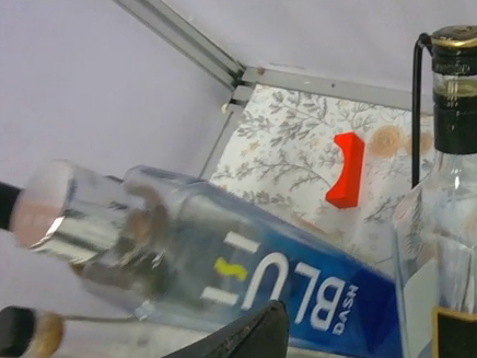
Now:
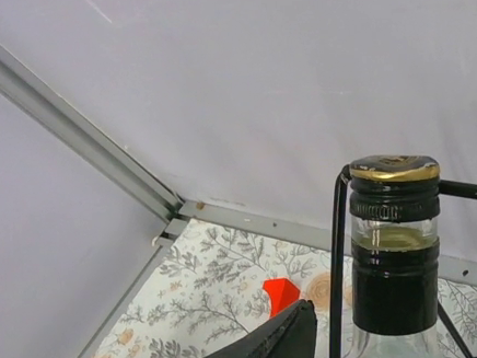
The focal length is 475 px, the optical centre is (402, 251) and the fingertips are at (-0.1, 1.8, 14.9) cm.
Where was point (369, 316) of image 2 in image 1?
[445, 146]
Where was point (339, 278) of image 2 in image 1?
[416, 124]
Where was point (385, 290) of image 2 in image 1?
[456, 125]
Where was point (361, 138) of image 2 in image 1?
[420, 0]
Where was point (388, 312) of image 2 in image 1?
[459, 142]
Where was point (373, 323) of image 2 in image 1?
[448, 150]
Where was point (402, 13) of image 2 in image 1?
out of view
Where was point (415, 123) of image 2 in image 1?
out of view
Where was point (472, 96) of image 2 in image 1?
out of view
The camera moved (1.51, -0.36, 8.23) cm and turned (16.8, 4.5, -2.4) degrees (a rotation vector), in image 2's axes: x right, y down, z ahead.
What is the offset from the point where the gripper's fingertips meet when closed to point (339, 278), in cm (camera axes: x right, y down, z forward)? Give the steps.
Match in image 1: (416, 124)
Lens distortion: small
Corrected for the turn = (416, 124) rotated by (-16.8, -4.5, 2.4) degrees = (381, 266)
Disparity in x = 381 - 339 = 42 px
Pixels from centre = 381 - 402 = -21 px
Depth = (focal length * move right - pixels from centre * move ahead) / disparity = (475 * 1.51 - (-21) * 8.23) / 42 = (717.25 - (-172.83)) / 42 = 890.08 / 42 = 21.2 cm
Right of the camera = (x - centre x) * depth / focal length = (339 - 402) * 21.2 / 475 = -2.8 cm
Down from the camera = (y - centre y) * depth / focal length = (278 - 251) * 21.2 / 475 = 1.2 cm
From the fingertips = (right, down, depth) - fingertips = (-2.8, 1.2, 21.2) - (-0.1, 1.8, 14.9) = (-2.7, -0.6, 6.3) cm
Between the fingers? no
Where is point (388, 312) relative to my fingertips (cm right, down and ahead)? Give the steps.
Match in image 1: (459, 142)
Lens distortion: small
Corrected for the turn = (459, 142) rotated by (-16.8, -4.5, 2.4) degrees = (422, 285)
Disparity in x = 422 - 388 = 34 px
Pixels from centre = 422 - 402 = 20 px
Depth = (focal length * move right - pixels from centre * move ahead) / disparity = (475 * 1.51 - 20 * 8.23) / 34 = (717.25 - 164.6) / 34 = 552.65 / 34 = 16.3 cm
Right of the camera = (x - centre x) * depth / focal length = (388 - 402) * 16.3 / 475 = -0.5 cm
Down from the camera = (y - centre y) * depth / focal length = (312 - 251) * 16.3 / 475 = 2.1 cm
From the fingertips = (right, down, depth) - fingertips = (-0.5, 2.1, 16.3) - (-0.1, 1.8, 14.9) = (-0.4, 0.3, 1.4) cm
Between the fingers? maybe
